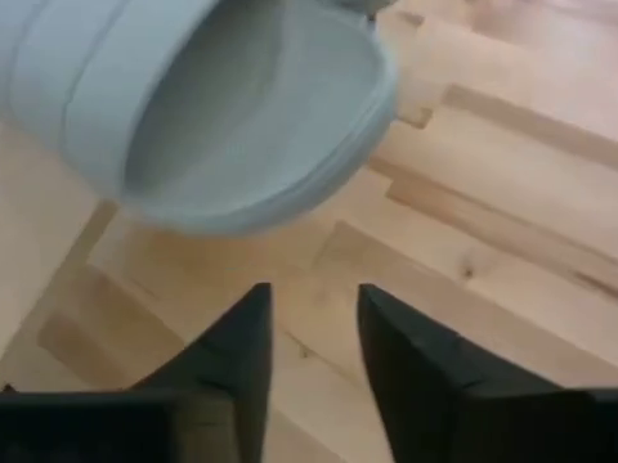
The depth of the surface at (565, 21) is 305 mm.
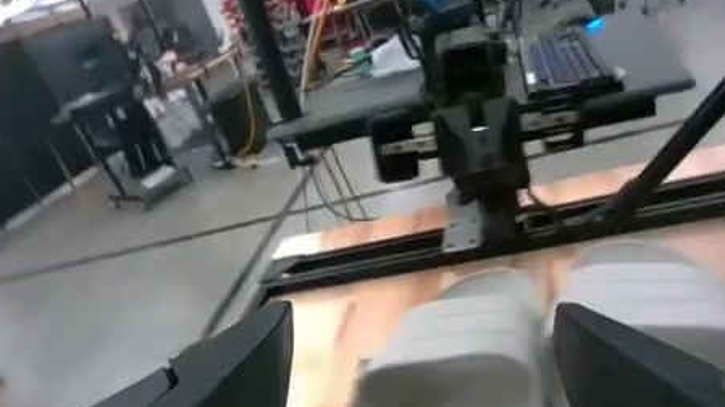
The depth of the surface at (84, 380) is 2549 mm.
